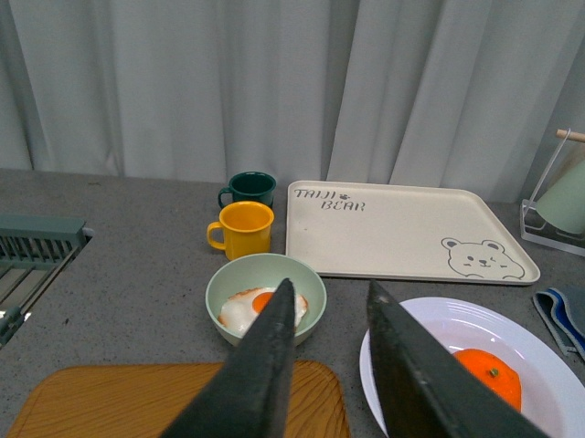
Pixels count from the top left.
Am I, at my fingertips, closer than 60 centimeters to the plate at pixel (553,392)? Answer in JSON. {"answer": true}
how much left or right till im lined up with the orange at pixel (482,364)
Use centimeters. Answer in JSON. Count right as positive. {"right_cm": 17.0}
